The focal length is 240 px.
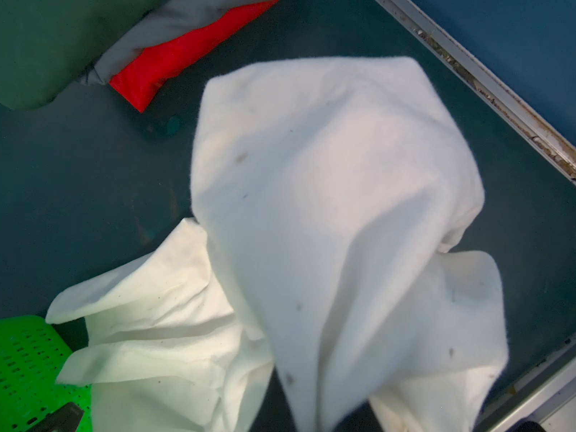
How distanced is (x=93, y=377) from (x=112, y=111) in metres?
0.262

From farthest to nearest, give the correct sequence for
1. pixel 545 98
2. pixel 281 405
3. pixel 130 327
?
pixel 130 327
pixel 545 98
pixel 281 405

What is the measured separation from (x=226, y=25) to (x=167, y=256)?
0.726 ft

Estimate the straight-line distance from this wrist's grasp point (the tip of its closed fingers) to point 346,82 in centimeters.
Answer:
9.5

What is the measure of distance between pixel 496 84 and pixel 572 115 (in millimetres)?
60

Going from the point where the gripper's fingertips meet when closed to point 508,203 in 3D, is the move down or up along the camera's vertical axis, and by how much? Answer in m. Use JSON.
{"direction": "up", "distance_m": 0.056}

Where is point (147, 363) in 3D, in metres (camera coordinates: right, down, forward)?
(-0.138, 0.136, 0.256)

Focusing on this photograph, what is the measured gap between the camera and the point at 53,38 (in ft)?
0.625

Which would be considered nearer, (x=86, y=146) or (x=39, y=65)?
(x=39, y=65)

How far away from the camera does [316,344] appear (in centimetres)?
7.1

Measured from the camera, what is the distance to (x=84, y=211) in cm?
29.3

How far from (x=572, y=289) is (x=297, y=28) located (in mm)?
338

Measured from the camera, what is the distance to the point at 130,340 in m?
0.258

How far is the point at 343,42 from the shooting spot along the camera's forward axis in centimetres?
23.4

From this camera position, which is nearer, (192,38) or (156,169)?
(192,38)

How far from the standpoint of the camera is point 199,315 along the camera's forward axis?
25.5 cm

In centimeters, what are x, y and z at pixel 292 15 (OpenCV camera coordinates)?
(0.5, -19.6, 24.3)

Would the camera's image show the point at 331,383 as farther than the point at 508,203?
No

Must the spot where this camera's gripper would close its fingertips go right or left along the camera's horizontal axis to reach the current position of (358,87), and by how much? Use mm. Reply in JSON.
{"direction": "right", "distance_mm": 21}

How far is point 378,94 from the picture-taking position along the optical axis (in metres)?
0.083

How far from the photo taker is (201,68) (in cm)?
26.3

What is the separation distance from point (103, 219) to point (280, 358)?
11.76 inches

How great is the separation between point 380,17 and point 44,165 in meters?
0.412

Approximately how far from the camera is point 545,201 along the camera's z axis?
0.648 ft

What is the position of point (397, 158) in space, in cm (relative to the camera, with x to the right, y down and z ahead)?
(3.6, -1.8, 7.6)

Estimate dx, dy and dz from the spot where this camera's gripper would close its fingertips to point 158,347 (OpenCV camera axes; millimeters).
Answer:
(-129, 74, 154)

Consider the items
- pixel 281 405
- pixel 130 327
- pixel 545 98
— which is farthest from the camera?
pixel 130 327
